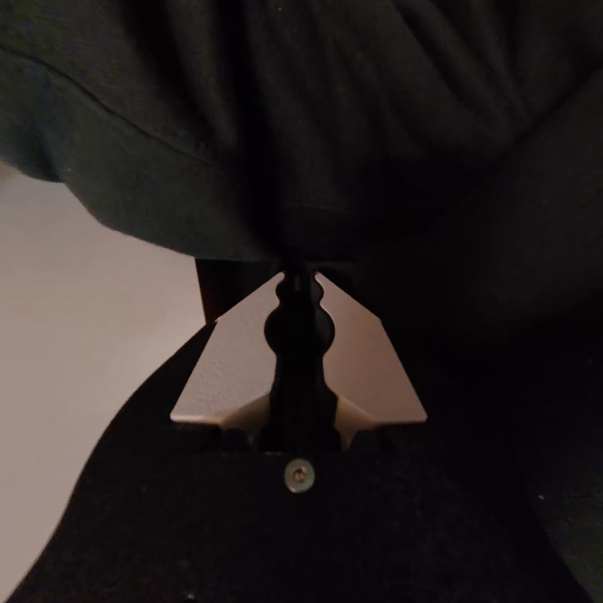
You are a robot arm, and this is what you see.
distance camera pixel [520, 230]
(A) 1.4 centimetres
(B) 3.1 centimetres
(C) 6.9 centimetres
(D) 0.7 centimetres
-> (C)
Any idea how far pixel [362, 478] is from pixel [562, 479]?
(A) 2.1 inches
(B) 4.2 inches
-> (A)
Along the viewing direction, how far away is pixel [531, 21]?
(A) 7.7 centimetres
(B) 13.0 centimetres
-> (A)
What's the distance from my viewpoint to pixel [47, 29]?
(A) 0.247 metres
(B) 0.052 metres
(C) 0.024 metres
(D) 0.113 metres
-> (B)
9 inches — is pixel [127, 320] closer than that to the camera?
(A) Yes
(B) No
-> (A)
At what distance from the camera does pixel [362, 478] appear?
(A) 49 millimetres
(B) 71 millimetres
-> (A)
